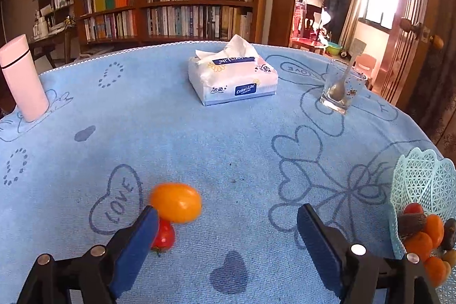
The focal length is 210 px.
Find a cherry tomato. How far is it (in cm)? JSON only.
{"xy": [177, 202], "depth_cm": 16.2}
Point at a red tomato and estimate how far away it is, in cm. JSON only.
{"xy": [164, 241], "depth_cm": 15.1}
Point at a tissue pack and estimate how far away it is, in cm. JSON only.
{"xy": [219, 78], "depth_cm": 28.3}
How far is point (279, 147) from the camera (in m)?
0.248
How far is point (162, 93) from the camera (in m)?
0.317
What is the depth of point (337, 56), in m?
3.515
